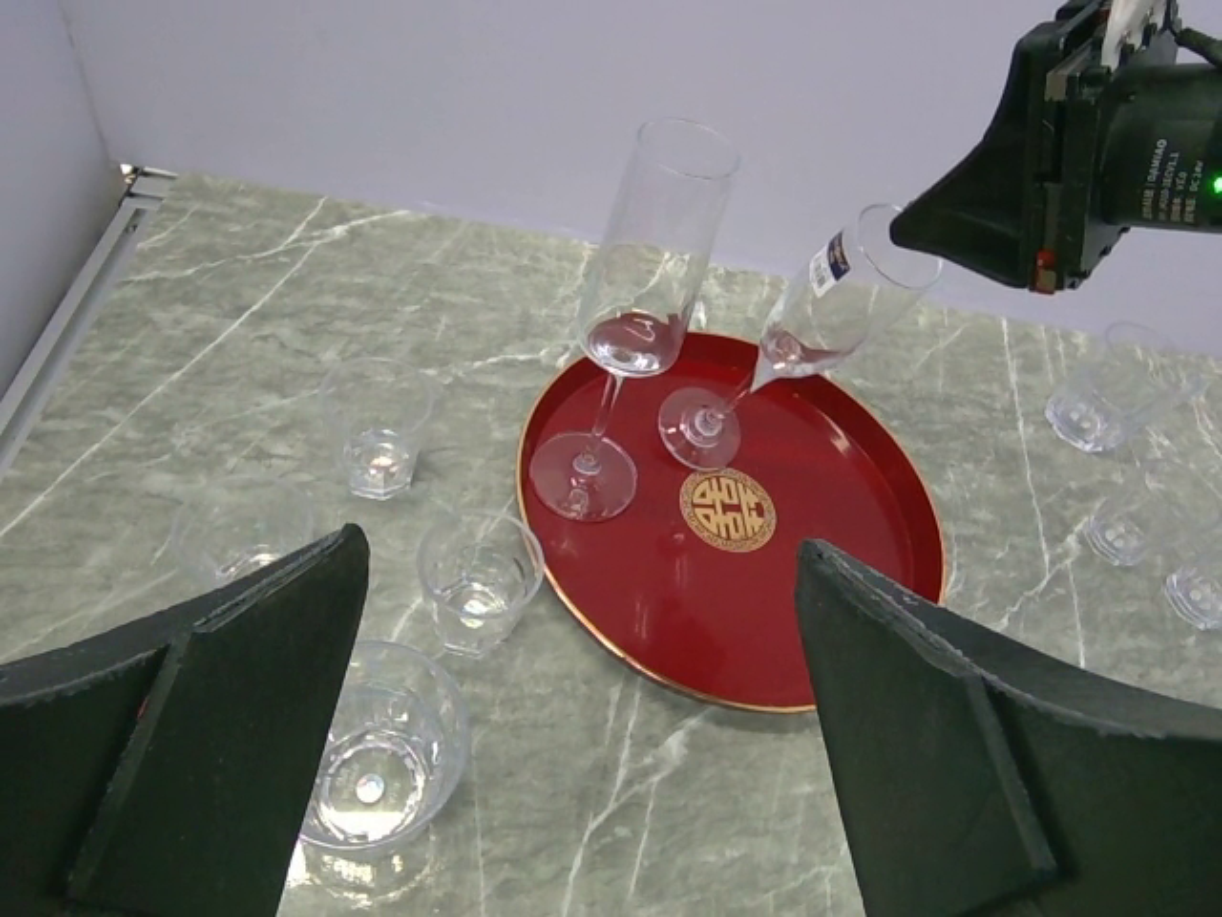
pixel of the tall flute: (652, 249)
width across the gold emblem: 7.0 centimeters
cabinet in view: NO
